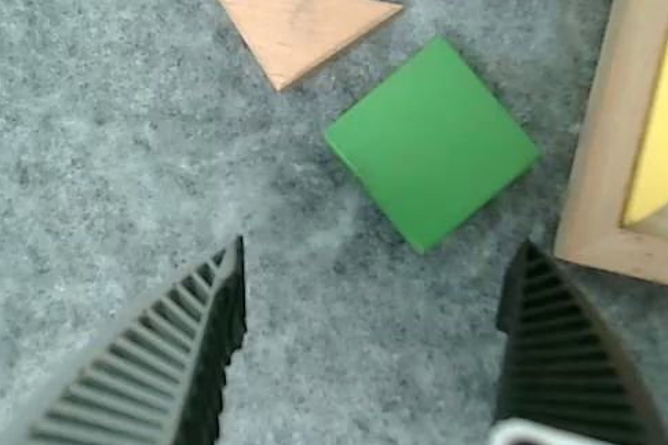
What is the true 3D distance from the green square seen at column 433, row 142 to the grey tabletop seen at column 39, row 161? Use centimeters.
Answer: about 9.9 cm
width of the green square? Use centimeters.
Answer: about 3.5 cm
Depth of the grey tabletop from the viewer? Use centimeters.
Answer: about 15.9 cm
